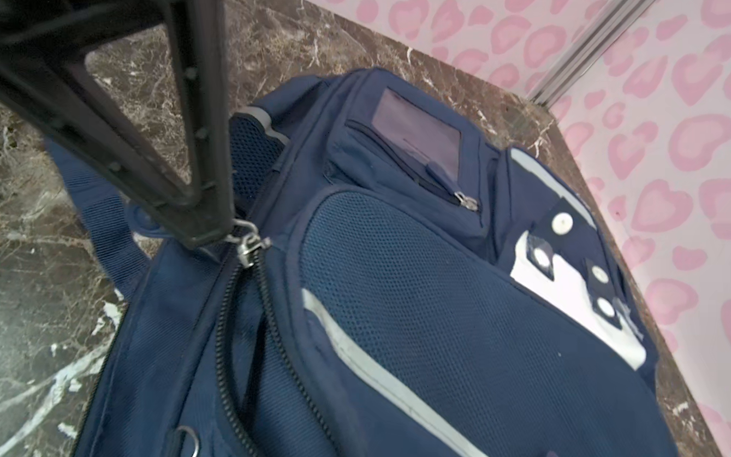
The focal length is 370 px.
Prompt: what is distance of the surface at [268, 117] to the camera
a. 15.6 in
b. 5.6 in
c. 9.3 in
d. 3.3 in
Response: c

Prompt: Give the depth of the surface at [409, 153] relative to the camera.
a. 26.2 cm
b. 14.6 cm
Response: a

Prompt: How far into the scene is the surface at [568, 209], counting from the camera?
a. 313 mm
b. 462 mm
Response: a

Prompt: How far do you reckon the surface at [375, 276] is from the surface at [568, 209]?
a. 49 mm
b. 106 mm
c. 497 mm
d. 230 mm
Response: d

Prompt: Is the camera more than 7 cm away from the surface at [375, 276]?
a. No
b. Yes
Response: b

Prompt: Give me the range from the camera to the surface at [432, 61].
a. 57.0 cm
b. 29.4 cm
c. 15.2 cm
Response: a

